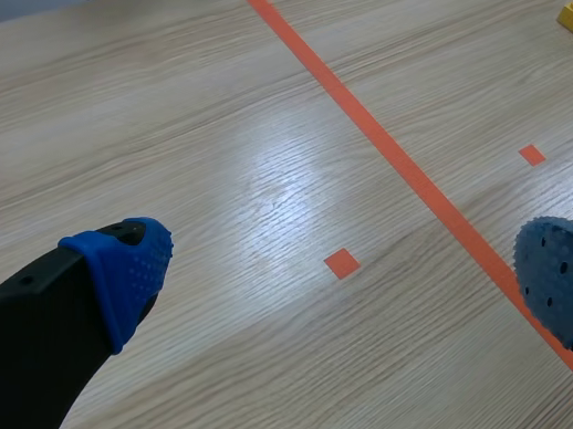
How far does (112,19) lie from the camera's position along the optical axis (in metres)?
0.443

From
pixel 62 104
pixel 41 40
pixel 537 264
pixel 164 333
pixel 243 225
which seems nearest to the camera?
pixel 537 264

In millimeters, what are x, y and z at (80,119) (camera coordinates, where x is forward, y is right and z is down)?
(378, -175, -80)

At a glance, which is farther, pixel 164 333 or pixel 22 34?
pixel 22 34

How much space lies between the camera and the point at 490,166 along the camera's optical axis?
0.373 m

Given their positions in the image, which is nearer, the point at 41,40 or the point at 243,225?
the point at 243,225

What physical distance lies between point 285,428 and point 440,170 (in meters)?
0.239

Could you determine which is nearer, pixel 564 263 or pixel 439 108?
pixel 564 263

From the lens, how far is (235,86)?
15.95 inches

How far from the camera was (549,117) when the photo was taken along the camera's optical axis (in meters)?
0.406

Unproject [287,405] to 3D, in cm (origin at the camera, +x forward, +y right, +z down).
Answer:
(27.2, 0.0, 12.0)

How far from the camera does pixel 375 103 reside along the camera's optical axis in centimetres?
40.4

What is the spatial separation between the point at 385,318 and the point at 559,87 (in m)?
0.317

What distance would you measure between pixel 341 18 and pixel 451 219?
25.6 centimetres

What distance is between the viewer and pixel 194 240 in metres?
0.326

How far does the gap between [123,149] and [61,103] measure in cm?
7.8

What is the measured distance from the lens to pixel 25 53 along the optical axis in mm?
413

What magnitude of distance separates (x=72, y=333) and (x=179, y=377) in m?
0.214

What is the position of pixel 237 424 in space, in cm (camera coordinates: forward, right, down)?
(26.6, -3.0, 12.8)

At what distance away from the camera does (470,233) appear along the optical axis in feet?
1.112

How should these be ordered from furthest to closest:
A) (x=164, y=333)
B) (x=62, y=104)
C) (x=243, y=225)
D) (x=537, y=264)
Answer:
(x=62, y=104) → (x=243, y=225) → (x=164, y=333) → (x=537, y=264)

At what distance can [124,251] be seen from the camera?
0.303ft

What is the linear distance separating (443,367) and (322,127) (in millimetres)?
219
